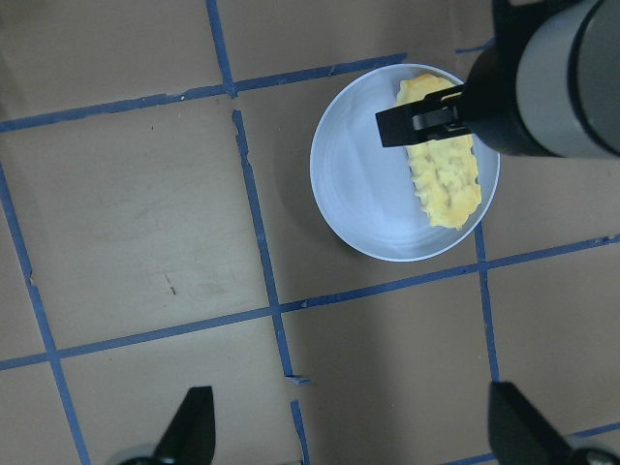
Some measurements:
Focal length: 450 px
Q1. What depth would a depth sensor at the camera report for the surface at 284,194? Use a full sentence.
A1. In this image, the depth of the surface at 284,194 is roughly 0.477 m.

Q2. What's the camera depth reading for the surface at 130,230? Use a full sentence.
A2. From the lens, the surface at 130,230 is about 0.465 m away.

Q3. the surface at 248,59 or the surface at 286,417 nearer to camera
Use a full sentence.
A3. The nearer to the camera, of the surface at 248,59 and the surface at 286,417, is the surface at 248,59.

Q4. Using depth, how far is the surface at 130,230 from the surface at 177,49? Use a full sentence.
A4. Going straight from the surface at 130,230 to the surface at 177,49 covers 0.187 m.

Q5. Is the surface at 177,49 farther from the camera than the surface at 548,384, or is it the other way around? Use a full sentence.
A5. Of the surface at 177,49 and the surface at 548,384, the one with the larger depth is the surface at 548,384.

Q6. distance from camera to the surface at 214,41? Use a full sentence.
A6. The surface at 214,41 has a depth from the camera of 0.442 m.

